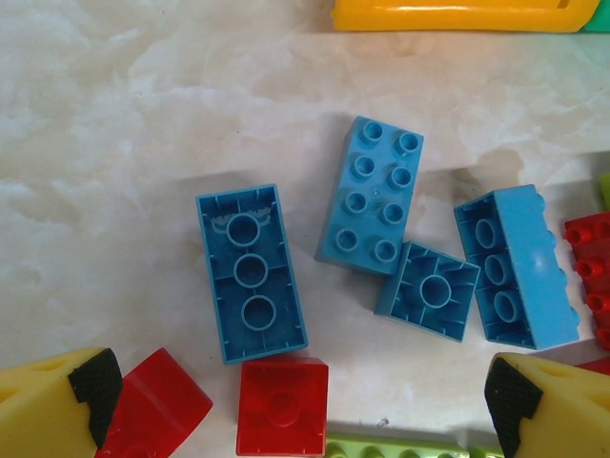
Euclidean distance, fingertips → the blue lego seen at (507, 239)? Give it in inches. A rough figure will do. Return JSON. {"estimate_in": 4}
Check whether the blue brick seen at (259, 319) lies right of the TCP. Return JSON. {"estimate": false}
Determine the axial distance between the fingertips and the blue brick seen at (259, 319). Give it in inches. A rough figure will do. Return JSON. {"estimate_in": 2}
